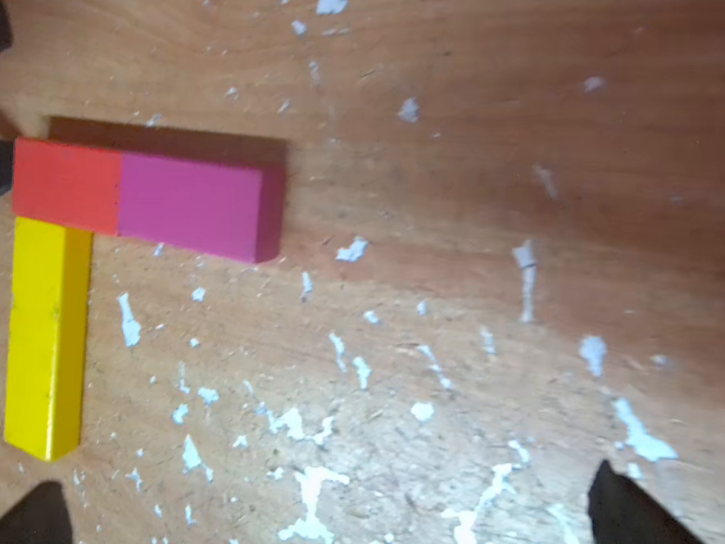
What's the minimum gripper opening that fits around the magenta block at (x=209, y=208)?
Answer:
about 2.8 centimetres
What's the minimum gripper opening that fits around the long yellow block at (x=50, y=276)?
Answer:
about 3.2 centimetres
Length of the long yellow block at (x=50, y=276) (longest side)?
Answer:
about 9.0 centimetres
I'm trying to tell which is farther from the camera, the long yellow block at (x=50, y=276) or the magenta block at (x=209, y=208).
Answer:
the long yellow block
